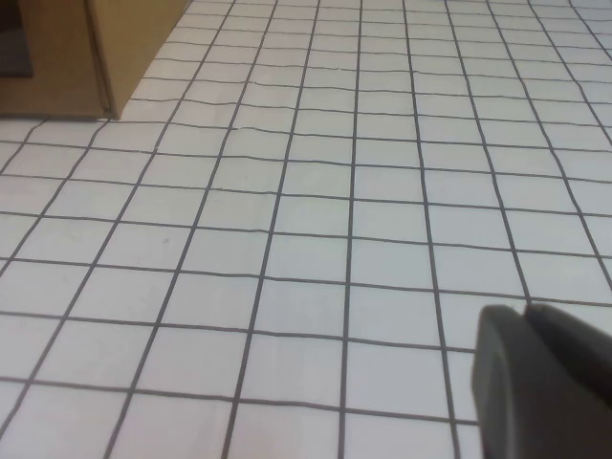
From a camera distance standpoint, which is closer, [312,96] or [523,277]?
[523,277]

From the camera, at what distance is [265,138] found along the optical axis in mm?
436

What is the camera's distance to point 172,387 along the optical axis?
0.267 m

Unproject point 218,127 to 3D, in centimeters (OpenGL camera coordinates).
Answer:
(-6.2, 8.4, -44.7)

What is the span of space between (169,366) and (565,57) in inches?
18.58

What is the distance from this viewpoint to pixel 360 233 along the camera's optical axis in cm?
35.3

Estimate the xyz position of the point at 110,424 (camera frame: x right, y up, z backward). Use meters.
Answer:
(-0.082, -0.082, -0.253)

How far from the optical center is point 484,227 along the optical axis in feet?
1.175

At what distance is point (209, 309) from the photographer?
305 mm

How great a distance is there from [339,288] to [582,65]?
37.1 centimetres

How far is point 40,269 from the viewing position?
1.074ft

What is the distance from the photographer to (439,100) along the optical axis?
482 mm

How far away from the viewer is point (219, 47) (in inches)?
22.12

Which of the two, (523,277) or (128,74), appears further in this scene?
(128,74)

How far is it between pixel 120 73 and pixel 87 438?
29.4cm

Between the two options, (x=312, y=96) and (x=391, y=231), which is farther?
(x=312, y=96)

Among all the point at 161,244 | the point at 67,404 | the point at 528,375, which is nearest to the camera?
the point at 528,375

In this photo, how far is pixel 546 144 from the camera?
0.430 m

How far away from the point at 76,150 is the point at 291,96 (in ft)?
0.584

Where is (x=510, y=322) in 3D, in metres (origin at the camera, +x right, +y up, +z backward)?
(0.039, -0.016, -0.107)

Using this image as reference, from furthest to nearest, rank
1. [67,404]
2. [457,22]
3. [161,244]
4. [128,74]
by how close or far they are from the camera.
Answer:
[457,22], [128,74], [161,244], [67,404]

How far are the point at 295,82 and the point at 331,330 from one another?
281 millimetres

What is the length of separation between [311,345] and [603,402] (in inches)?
8.31
